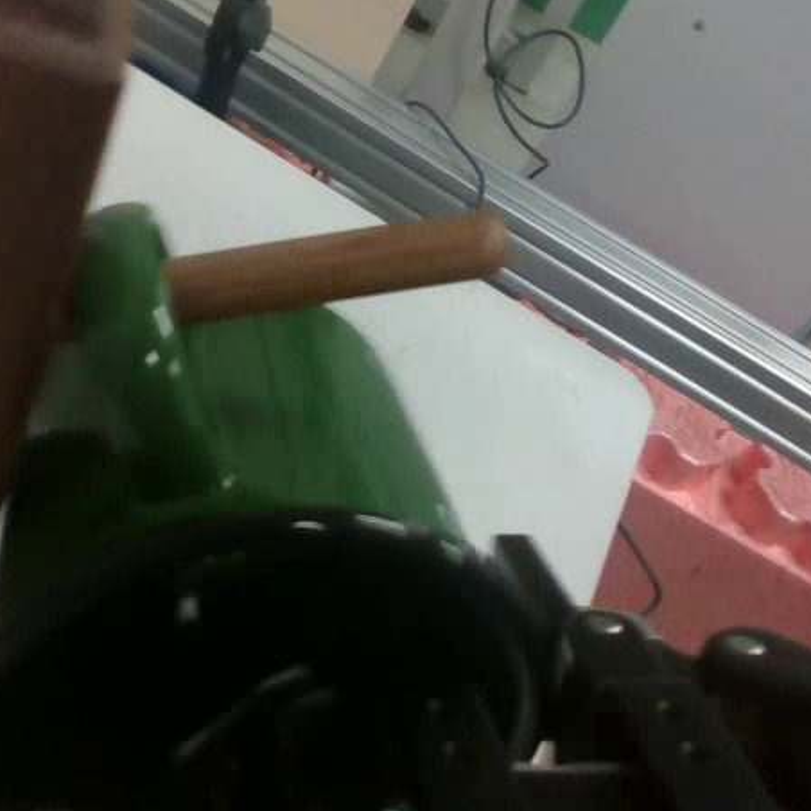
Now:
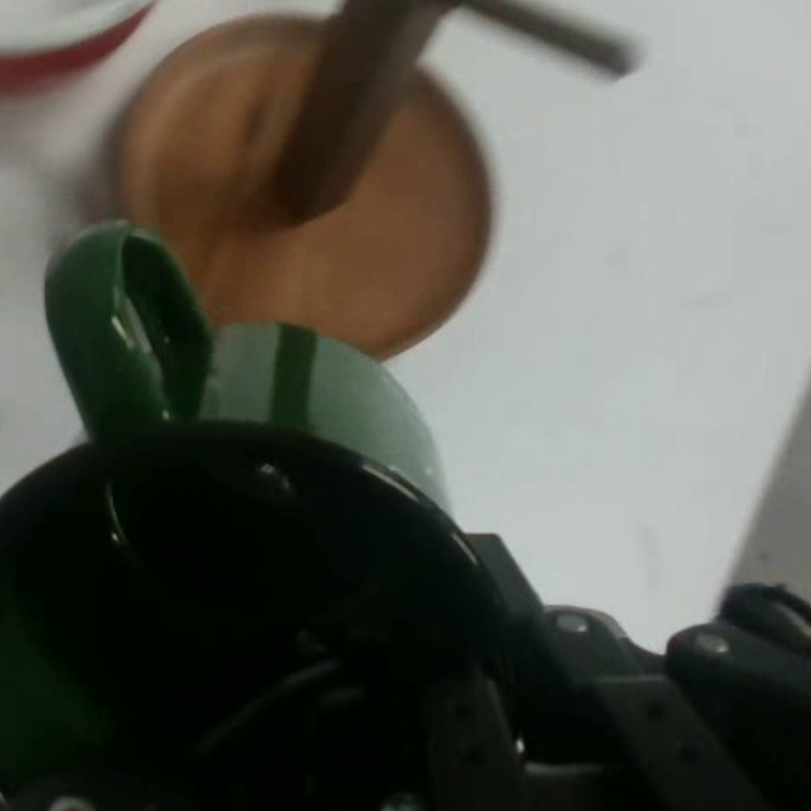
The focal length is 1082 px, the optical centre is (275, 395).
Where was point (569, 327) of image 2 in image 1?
out of view
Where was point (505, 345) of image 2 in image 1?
out of view
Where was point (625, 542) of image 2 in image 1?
out of view
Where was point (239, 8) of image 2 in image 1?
out of view
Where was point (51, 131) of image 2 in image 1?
out of view
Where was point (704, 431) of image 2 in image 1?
out of view
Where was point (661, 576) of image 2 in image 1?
out of view
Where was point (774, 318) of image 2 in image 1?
out of view
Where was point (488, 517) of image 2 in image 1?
out of view
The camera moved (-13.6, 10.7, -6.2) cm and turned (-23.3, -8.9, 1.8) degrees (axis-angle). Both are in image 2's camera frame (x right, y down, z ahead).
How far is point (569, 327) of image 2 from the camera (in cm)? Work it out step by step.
Same point in image 1: out of view, so can't triangulate
Depth by eye ~ 42.5 cm
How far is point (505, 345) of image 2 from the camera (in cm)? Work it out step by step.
Same point in image 1: out of view, so can't triangulate
Depth by eye ~ 41.7 cm
